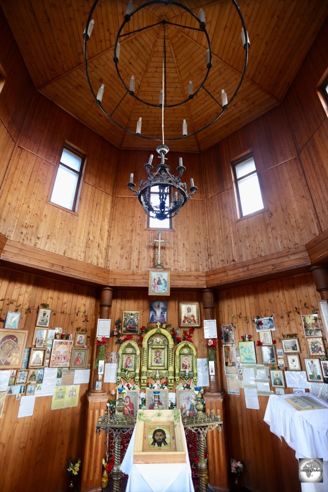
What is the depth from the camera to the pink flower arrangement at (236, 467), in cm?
548.4
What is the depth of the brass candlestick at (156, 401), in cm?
489.1
